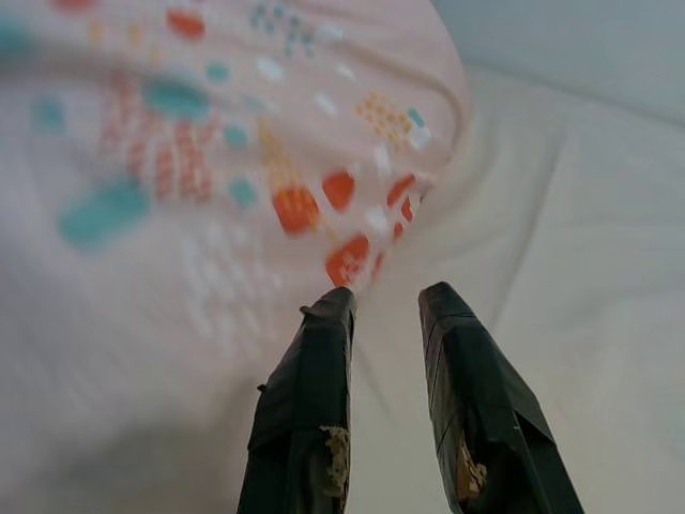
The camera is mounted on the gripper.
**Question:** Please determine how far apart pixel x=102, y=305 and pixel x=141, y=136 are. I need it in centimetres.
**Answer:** The distance is about 8.2 cm.

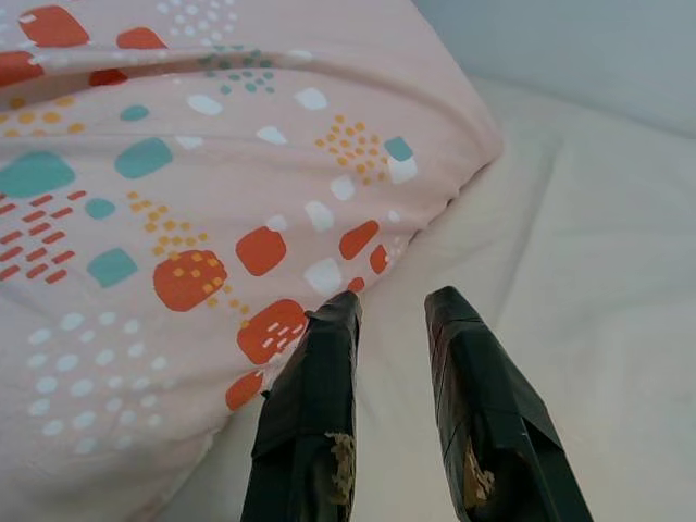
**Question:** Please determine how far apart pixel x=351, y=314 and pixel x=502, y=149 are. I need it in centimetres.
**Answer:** The distance is about 55.2 cm.

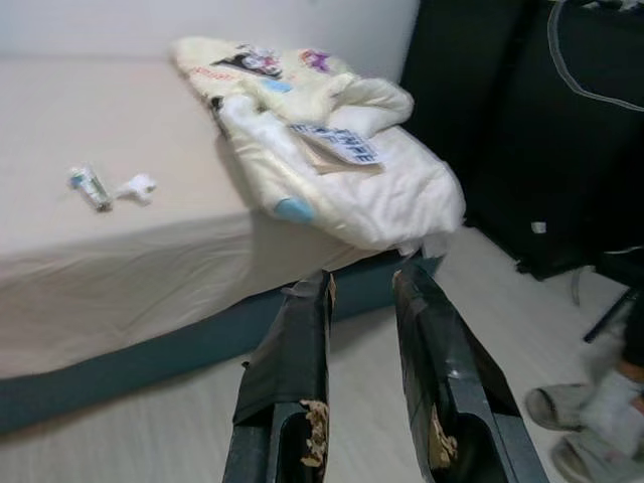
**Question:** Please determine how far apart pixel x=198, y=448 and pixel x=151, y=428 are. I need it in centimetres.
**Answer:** The distance is about 11.2 cm.

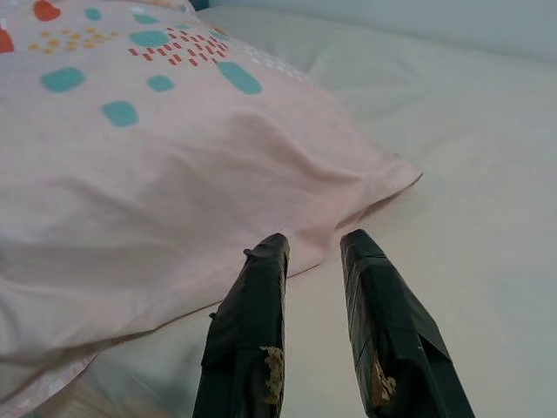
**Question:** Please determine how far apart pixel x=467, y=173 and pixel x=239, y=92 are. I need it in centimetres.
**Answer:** The distance is about 28.0 cm.

